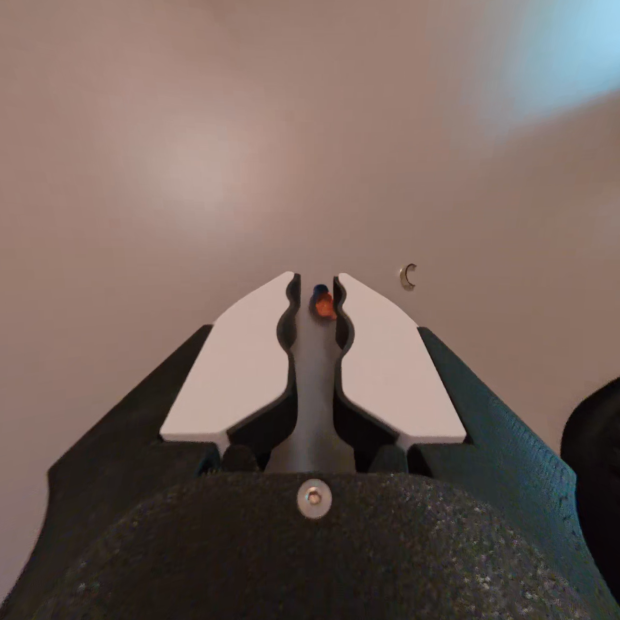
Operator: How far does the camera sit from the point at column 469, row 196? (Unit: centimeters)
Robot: 19.4cm
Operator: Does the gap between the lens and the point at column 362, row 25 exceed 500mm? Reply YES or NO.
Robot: NO
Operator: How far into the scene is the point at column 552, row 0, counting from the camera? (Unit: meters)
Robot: 0.229m
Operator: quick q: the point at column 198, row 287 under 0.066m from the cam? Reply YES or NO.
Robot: NO
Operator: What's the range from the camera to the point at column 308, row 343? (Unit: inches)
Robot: 6.3in
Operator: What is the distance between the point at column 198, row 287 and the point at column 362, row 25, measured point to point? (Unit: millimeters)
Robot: 200mm
